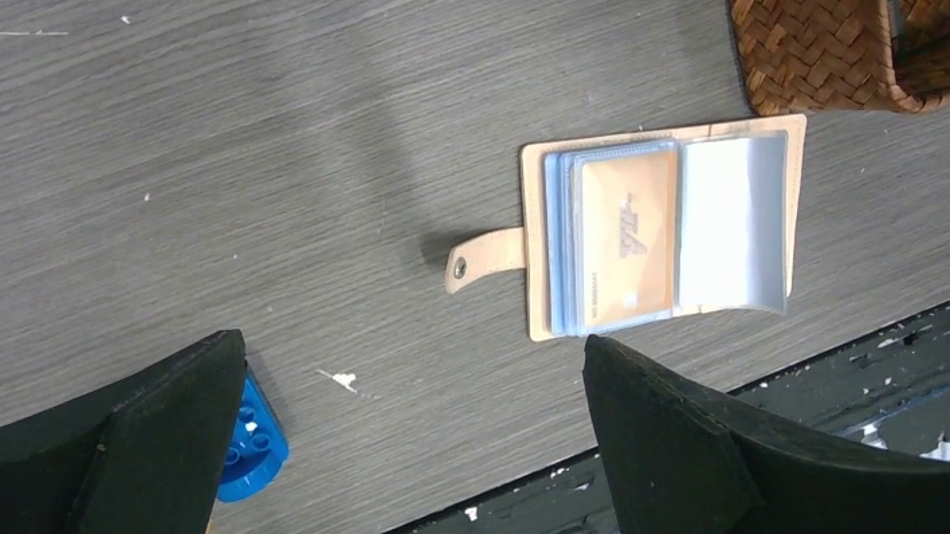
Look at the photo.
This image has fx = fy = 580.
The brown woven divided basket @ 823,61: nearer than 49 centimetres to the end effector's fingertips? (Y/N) Y.
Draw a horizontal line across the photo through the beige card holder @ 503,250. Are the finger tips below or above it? Below.
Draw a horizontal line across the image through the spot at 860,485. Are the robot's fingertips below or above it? Above.
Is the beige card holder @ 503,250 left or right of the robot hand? right
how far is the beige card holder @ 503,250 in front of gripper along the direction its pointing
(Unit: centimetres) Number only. 11.4
